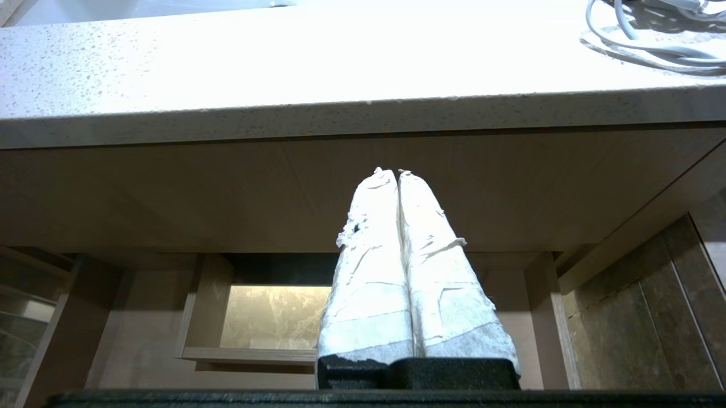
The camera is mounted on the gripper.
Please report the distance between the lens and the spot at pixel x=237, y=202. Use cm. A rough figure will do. 44
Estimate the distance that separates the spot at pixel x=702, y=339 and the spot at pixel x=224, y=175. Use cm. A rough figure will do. 60
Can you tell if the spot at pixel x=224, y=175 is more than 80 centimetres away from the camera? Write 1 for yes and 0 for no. 0
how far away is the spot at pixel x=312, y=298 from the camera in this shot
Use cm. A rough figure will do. 78
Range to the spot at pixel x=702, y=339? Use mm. 445
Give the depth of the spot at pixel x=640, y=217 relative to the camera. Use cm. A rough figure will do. 45
